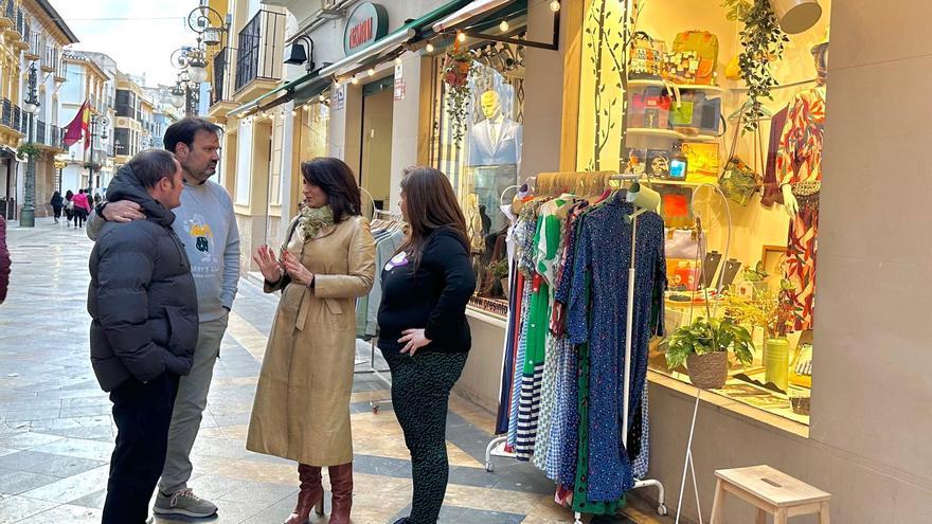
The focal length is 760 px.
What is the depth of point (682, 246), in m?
4.859
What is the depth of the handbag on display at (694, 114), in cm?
513.7
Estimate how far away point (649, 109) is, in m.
5.152
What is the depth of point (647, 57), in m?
5.156
